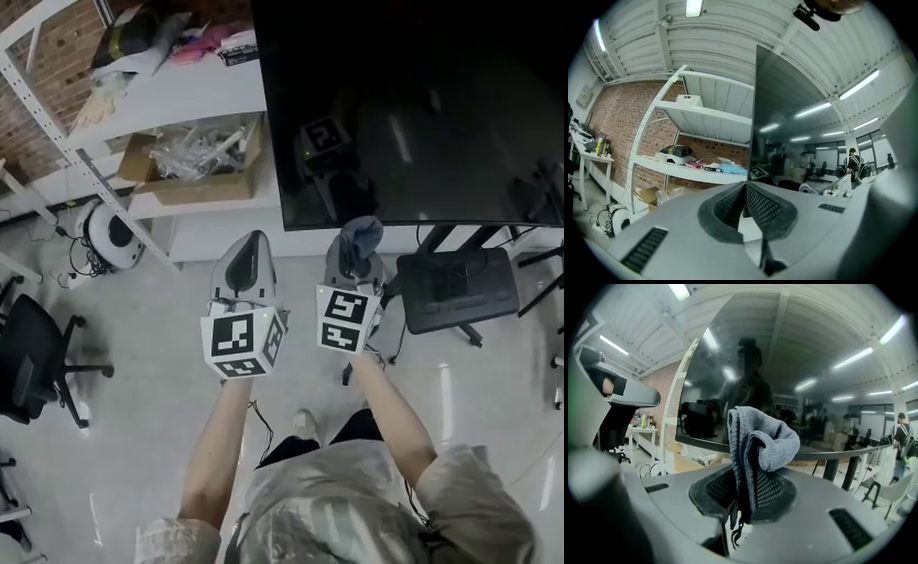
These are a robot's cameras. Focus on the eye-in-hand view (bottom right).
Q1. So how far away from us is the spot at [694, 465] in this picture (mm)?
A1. 445 mm

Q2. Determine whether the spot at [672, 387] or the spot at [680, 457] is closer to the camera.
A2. the spot at [680, 457]

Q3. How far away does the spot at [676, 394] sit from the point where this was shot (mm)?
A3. 626 mm

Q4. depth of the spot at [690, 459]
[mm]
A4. 451 mm

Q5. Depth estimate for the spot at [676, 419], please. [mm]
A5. 551 mm

